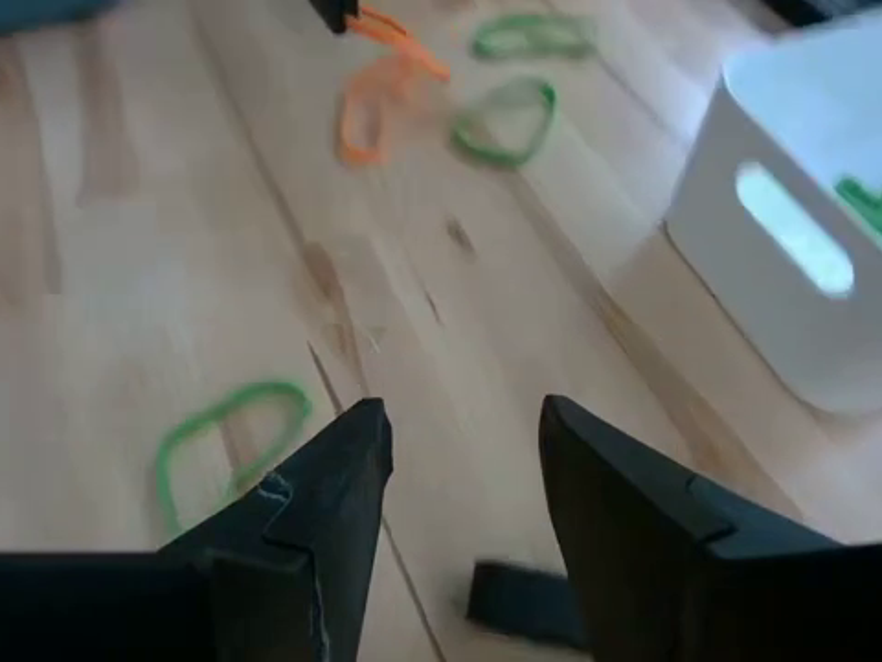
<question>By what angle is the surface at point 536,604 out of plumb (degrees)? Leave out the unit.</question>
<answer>83</answer>
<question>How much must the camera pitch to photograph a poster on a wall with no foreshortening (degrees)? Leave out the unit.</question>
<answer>59</answer>
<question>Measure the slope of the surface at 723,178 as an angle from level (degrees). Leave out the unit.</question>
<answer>85</answer>
